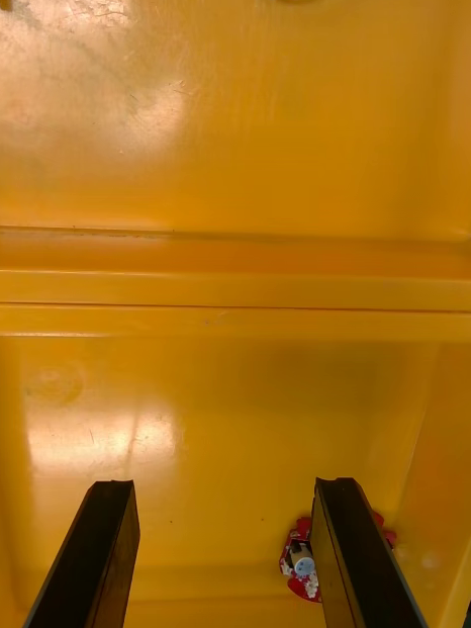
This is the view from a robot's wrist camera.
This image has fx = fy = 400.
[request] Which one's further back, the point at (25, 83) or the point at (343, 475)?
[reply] The point at (343, 475).
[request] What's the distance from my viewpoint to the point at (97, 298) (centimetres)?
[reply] 16.5 centimetres.
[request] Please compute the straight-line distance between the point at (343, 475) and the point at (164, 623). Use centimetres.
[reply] 19.3 centimetres.
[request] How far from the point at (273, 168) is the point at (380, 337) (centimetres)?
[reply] 10.5 centimetres.
